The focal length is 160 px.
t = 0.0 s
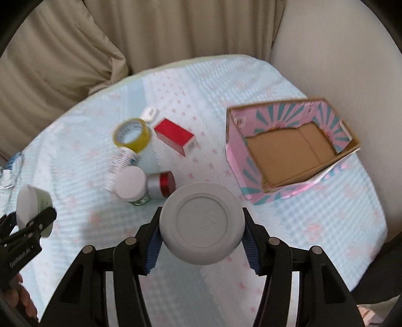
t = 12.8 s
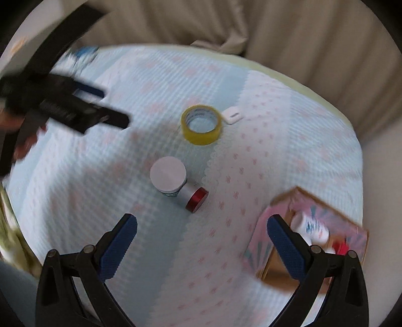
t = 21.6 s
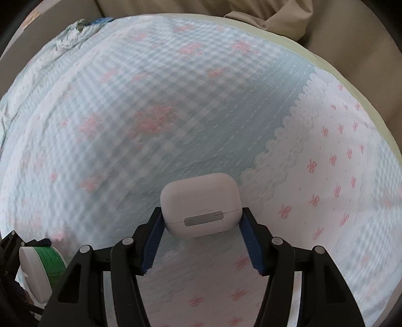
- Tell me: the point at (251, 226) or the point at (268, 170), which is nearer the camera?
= point at (251, 226)
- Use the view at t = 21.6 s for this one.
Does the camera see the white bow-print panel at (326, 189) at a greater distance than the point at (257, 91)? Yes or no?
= No.
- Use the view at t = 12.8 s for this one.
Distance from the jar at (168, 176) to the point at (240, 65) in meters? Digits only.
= 0.488
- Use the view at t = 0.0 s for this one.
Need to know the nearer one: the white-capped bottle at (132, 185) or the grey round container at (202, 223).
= grey round container
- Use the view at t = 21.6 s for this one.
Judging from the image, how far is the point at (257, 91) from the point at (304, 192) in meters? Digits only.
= 0.127
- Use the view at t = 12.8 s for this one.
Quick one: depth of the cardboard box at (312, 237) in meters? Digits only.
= 0.221
